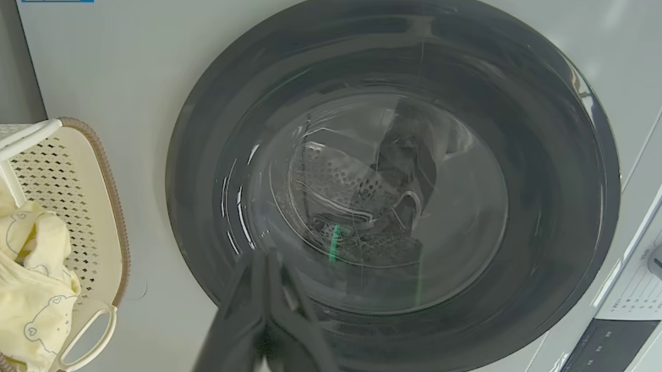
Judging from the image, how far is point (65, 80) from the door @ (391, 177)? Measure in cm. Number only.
40.7

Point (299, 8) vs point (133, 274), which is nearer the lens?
point (299, 8)

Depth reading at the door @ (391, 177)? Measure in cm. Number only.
52.0

